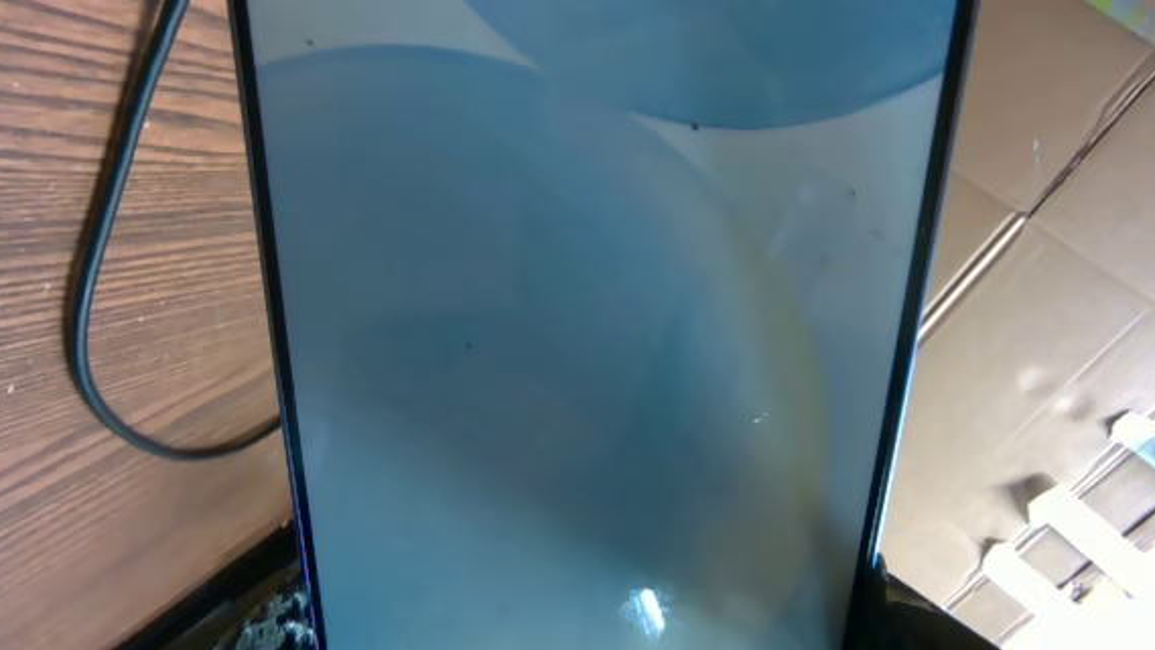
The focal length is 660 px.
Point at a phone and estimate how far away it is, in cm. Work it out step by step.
Position in the image: (599, 191)
Edges: (279, 365), (908, 365)
Size in pixels = 908 - 279 = 629 px
Physical size ≈ 6.9 cm
Depth = focal length · physical size / size in pixels = 660 · 6.9 / 629 = 7.2 cm
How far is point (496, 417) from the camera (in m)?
0.07
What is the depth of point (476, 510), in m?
0.08
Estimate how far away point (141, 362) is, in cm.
24.4
